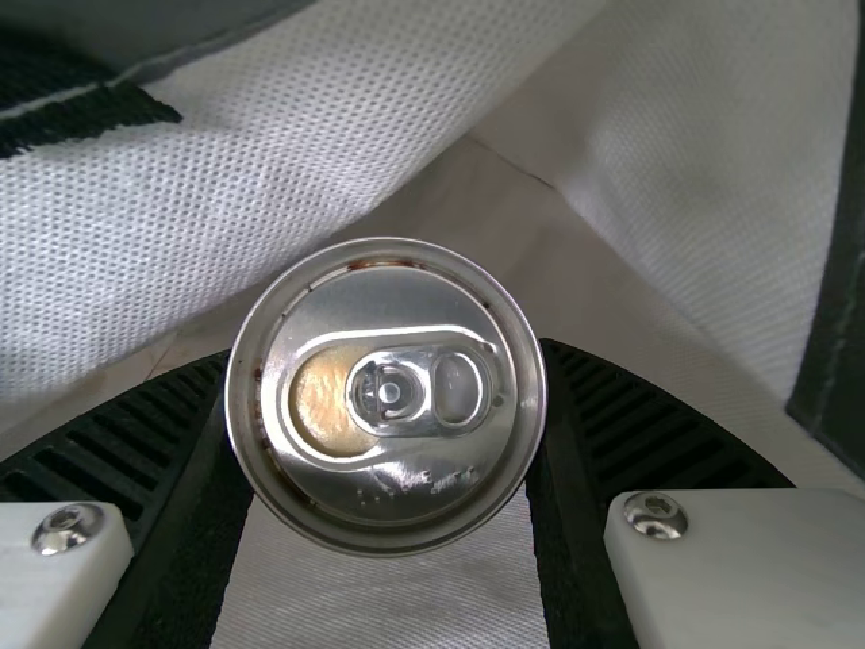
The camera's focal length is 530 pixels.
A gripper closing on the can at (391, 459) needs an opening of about 0.055 m.
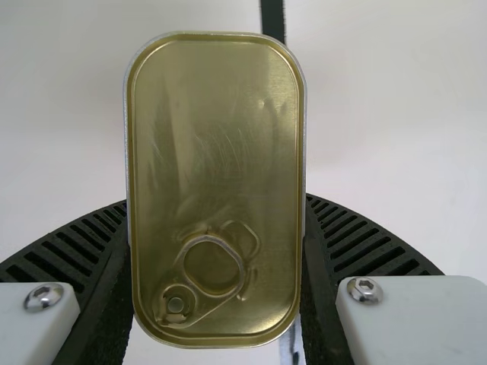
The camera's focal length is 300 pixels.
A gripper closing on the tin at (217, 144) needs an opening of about 0.053 m.
